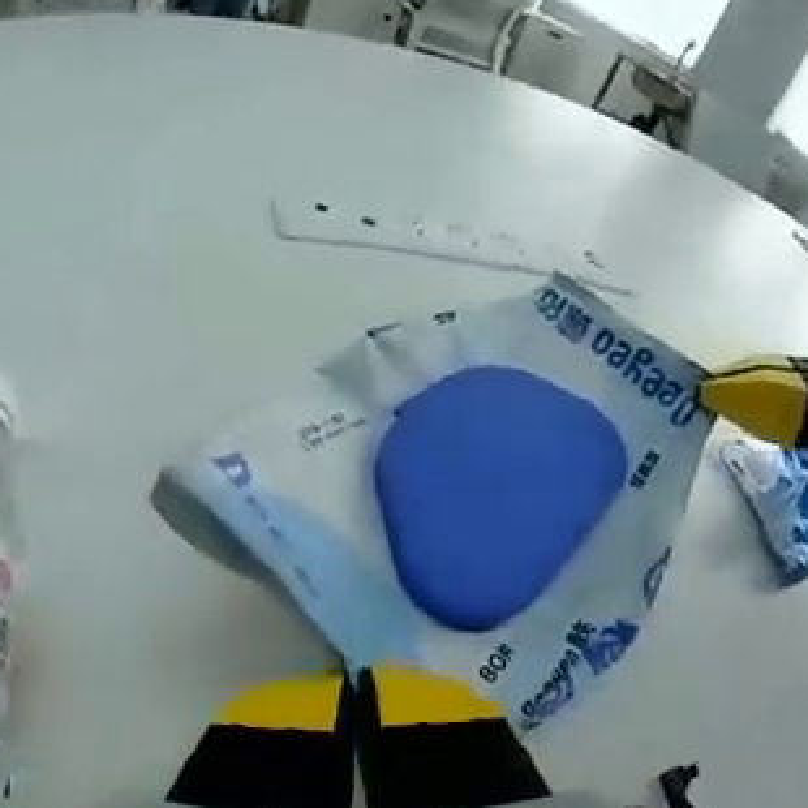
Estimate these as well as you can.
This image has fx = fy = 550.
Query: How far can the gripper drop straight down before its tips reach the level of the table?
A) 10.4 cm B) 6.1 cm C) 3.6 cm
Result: B
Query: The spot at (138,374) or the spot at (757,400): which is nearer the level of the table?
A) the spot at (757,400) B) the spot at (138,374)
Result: B
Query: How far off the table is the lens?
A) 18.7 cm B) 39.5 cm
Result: A
